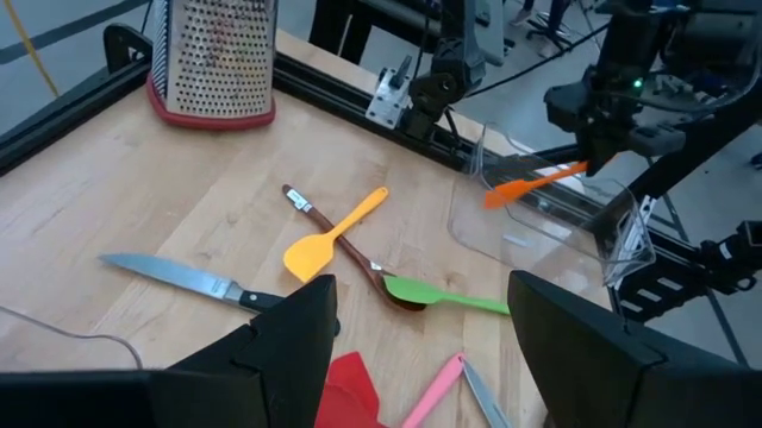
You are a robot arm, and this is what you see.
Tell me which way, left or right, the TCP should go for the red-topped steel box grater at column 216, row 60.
left

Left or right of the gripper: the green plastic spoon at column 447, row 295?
right

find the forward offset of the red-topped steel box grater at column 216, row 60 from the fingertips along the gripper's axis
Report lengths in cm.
37.4

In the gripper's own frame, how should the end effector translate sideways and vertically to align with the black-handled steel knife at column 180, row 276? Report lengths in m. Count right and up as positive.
-0.199, -0.116

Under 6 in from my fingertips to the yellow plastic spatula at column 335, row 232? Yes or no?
No.

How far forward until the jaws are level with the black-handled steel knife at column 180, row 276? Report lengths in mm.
217

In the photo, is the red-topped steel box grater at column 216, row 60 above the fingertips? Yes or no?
Yes.

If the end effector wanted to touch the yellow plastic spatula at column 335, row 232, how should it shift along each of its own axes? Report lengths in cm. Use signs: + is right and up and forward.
-6.7, -11.0, 31.1

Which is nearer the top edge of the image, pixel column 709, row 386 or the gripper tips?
The gripper tips.

